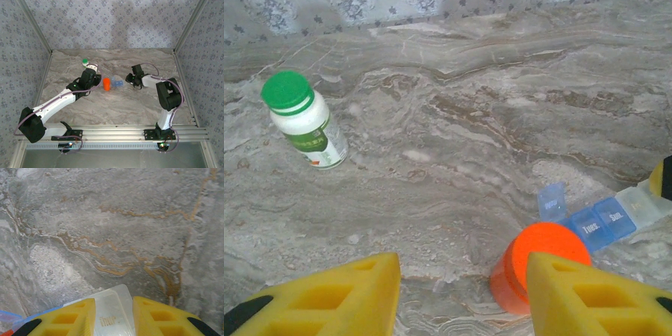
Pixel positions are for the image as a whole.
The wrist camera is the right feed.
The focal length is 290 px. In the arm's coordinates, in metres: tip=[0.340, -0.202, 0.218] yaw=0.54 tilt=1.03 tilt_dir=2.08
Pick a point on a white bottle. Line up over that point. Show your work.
White bottle: at (303, 121)
Going straight down, the gripper lands at: (454, 322)
Gap right in the picture ≈ -0.141 m
Gap up in the picture ≈ 0.151 m
Picture right, in the arm's axes = (cos(yaw), sin(yaw)) = (cos(0.54), sin(0.54)) = (0.858, 0.514)
Picture up, in the arm's axes = (-sin(yaw), cos(yaw)) = (-0.514, 0.858)
Move = gap right × picture right + gap up × picture up = -0.141 × (0.858, 0.514) + 0.151 × (-0.514, 0.858) = (-0.199, 0.057) m
Goal = tip + move = (0.340, -0.202) + (-0.199, 0.057) = (0.141, -0.145) m
Distance to move = √((-0.199)² + 0.057²) = 0.207 m
Lined up already (within 0.02 m)? 0.207 ≥ 0.02, so no
